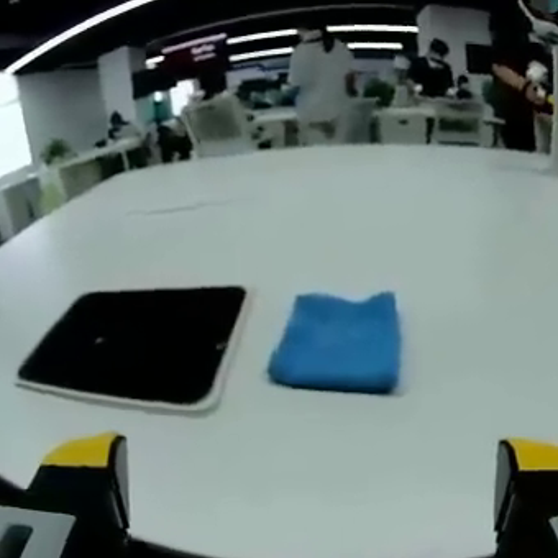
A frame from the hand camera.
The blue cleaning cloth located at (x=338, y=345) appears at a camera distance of 26.4 centimeters.
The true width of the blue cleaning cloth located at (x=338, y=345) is 9.2 centimeters.
